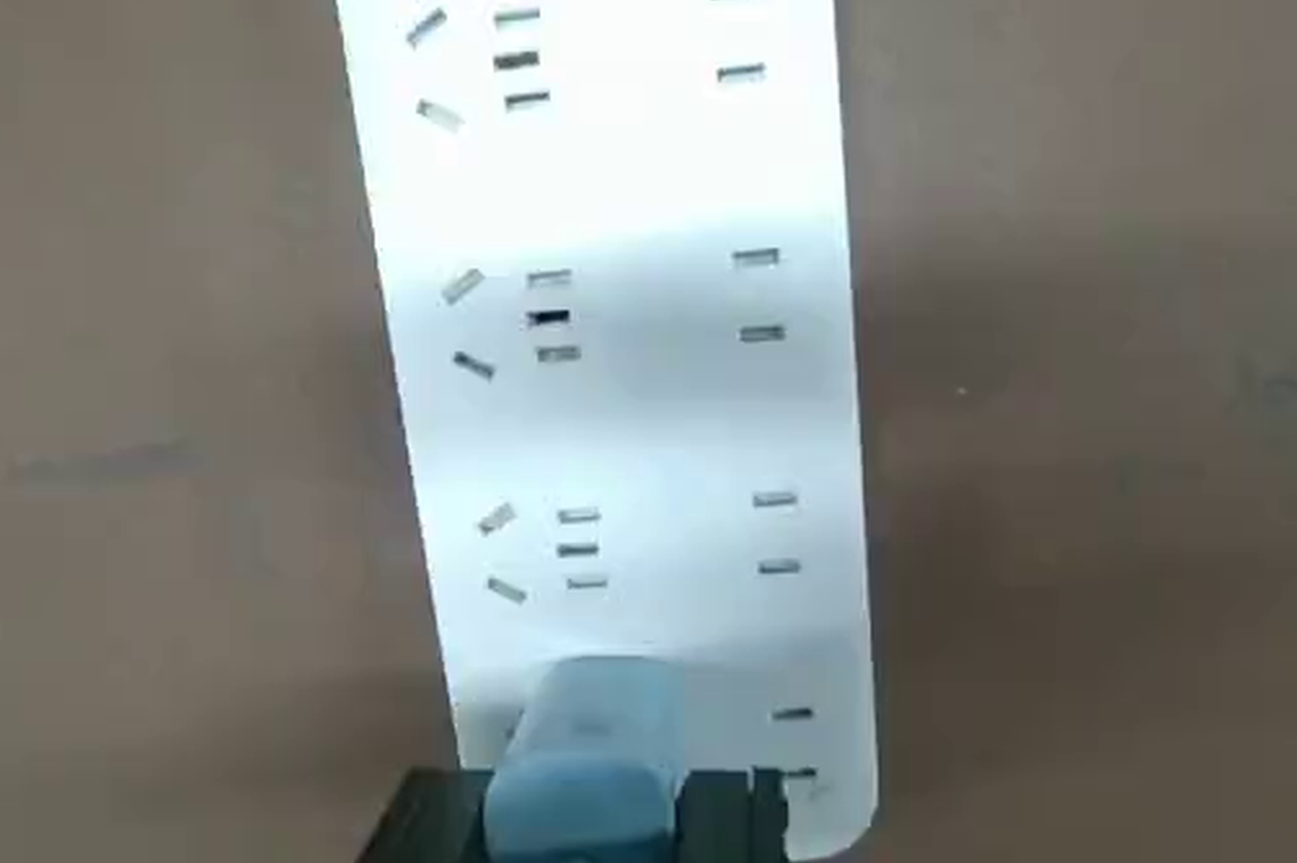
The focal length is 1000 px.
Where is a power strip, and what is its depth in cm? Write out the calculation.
Location: (603, 344)
Opposite edges: (397, 378), (854, 350)
Span in the image = sqrt((854 - 397)**2 + (378 - 350)**2) = 458 px
Physical span ~ 7.9 cm
Depth = focal length * physical span / span in the image = 1000 * 7.9 / 458 = 17.2 cm
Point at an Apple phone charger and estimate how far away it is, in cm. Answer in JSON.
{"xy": [582, 804], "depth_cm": 13.3}
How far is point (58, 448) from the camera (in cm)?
20.5
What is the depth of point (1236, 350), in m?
0.19
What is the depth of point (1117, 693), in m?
0.21
